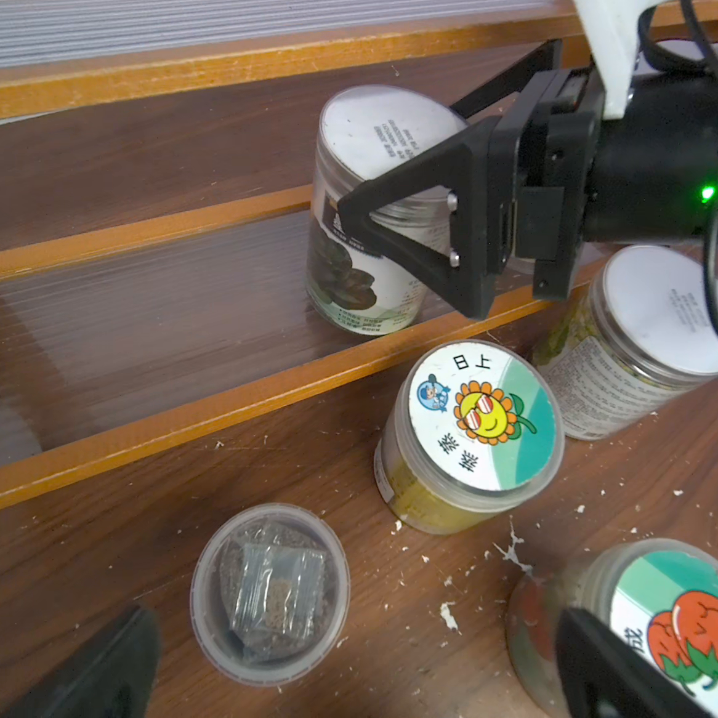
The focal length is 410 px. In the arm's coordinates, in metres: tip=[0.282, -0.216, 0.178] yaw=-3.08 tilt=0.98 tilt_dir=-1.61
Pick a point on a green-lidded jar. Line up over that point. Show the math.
Green-lidded jar: pixel (470, 447)
Where the gripper would land: (320, 620)
Offset right in the picture ≈ 0.069 m
Offset up in the picture ≈ 0.068 m
Picture right, in the arm's axes = (cos(yaw), sin(yaw)) = (cos(-3.08), sin(-3.08)) = (-0.998, -0.062)
Picture up, in the arm's axes = (-sin(yaw), cos(yaw)) = (0.062, -0.998)
Move = offset right * picture right + offset up * picture up = 0.069 * (-0.998, -0.062) + 0.068 * (0.062, -0.998) = (-0.065, -0.072) m
New position = tip + move = (0.282, -0.216) + (-0.065, -0.072) = (0.217, -0.288) m
Distance to move = sqrt((-0.065)^2 + (-0.072)^2) = 0.097 m
Lined up to begin with (within 0.02 m)? 0.097 >= 0.02, so no
